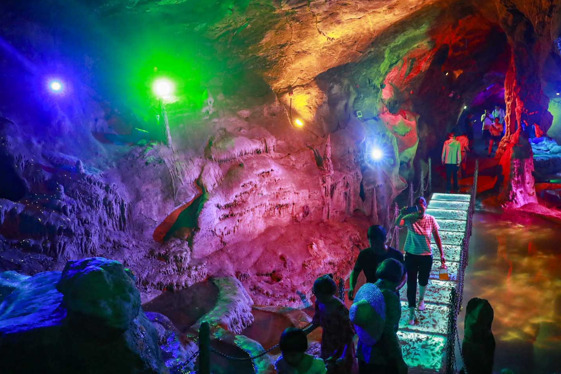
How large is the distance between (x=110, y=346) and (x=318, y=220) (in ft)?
31.8

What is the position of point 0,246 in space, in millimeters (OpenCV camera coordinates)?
(-4400, 928, 7072)

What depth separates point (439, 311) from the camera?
634cm

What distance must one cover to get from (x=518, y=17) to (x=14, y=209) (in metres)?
13.3

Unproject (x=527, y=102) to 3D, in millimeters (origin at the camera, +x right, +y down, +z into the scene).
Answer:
(12312, -4214, 19313)

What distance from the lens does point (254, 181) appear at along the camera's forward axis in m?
11.4

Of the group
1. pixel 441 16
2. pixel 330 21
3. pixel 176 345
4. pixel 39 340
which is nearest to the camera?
pixel 39 340

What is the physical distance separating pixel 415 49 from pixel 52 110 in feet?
35.1

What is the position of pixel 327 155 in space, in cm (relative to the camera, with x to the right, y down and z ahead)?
(156, -104, 1341)

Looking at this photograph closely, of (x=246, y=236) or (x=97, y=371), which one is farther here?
(x=246, y=236)

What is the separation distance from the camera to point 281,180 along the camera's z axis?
12127 millimetres

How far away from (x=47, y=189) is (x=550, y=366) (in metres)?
9.06

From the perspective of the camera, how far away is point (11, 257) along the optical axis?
23.1 feet

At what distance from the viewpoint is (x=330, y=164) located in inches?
529

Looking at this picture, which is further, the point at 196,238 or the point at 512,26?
the point at 512,26

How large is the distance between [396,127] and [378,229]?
40.1 feet

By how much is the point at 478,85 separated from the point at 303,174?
550 inches

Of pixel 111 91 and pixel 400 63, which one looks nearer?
pixel 111 91

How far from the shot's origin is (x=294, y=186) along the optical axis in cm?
1248

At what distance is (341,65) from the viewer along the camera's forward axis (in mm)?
12489

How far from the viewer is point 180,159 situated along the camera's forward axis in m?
10.1

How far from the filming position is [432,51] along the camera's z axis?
14.9 m

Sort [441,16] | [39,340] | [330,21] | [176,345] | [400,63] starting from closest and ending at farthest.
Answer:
[39,340] → [176,345] → [330,21] → [441,16] → [400,63]
